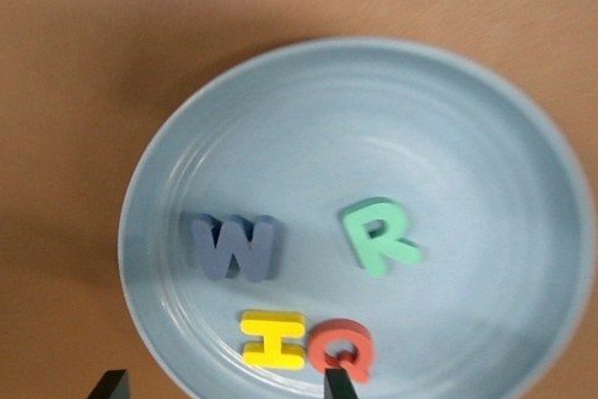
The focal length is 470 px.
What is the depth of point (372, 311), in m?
0.23
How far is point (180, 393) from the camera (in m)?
0.26
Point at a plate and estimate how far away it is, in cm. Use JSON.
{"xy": [322, 130], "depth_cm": 19.6}
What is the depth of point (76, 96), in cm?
20.6
